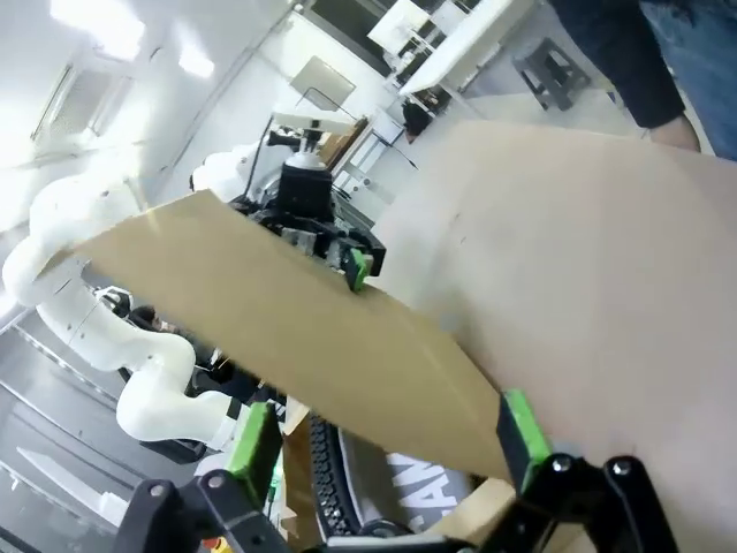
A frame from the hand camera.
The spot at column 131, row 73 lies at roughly 256.2 centimetres from the camera.
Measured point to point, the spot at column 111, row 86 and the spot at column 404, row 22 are 314.3 centimetres apart.
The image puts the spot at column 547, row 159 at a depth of 44.6 centimetres.
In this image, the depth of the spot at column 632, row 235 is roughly 27.8 centimetres.
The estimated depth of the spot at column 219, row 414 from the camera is 73.6 centimetres.
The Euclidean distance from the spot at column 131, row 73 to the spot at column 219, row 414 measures 305.8 centimetres.
